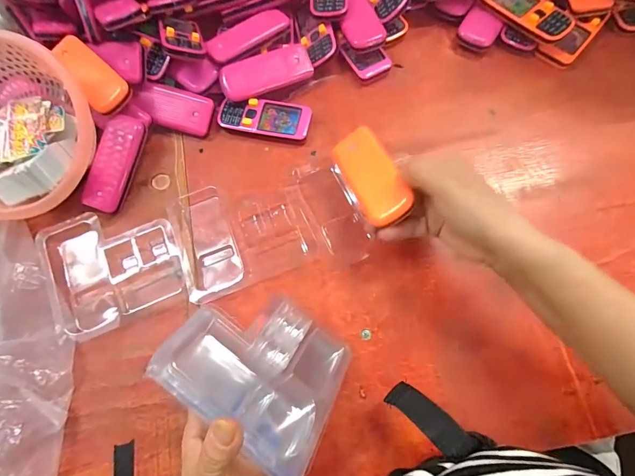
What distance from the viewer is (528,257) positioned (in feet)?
0.84

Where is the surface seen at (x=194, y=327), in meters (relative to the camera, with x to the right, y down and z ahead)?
(-0.088, 0.064, 0.259)

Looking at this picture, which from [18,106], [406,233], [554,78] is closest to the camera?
[406,233]

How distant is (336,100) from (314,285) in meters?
0.21

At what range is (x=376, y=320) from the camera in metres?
0.35

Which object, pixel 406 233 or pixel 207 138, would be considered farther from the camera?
pixel 207 138

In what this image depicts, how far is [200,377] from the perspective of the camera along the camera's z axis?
27.8 cm

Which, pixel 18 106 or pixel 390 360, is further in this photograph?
pixel 18 106

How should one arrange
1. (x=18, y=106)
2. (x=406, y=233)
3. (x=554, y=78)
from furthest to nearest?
(x=554, y=78) > (x=18, y=106) > (x=406, y=233)

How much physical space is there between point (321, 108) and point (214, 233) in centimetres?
18.6

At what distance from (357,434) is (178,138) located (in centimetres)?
35.3

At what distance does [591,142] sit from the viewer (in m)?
0.41

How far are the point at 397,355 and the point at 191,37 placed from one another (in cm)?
39.5

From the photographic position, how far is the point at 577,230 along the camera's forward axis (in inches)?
14.65

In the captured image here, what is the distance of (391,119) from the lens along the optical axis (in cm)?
40.7

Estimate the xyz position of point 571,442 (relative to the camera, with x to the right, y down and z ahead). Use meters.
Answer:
(0.223, 0.180, 0.318)

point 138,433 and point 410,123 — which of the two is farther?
point 410,123

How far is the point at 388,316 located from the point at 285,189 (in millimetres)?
170

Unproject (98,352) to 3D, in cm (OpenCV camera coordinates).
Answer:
(-21.2, 11.1, 34.9)

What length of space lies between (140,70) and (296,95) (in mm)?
172

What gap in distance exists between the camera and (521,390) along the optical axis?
1.072 feet

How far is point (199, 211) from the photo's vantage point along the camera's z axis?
1.274 feet

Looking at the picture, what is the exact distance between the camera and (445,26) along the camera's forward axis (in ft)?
1.50
